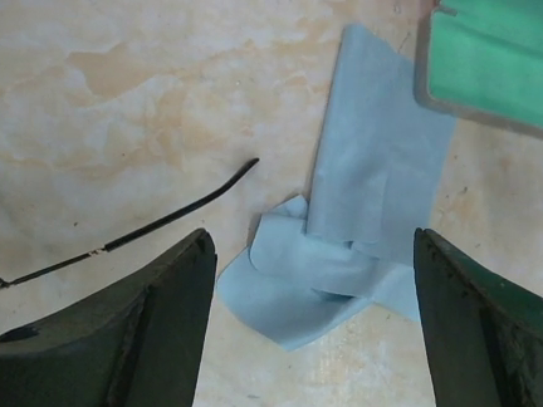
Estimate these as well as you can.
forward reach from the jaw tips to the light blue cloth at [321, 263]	6 cm.
